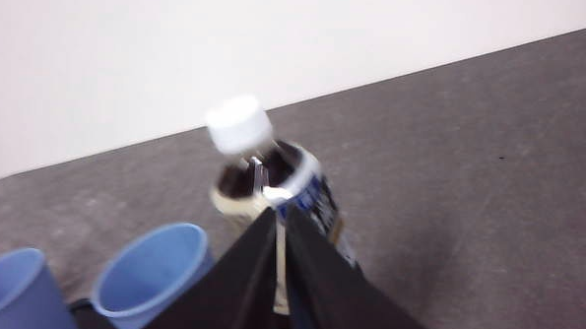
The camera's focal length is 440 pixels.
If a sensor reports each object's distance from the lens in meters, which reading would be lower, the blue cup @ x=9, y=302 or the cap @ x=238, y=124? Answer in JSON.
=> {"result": "the cap"}
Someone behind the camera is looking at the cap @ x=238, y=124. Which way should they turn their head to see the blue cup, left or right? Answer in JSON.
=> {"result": "left"}
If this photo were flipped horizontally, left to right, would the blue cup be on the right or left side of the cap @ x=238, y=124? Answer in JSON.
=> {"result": "right"}
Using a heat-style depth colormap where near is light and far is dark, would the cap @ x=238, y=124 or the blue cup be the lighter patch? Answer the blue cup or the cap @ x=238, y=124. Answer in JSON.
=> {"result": "the cap"}
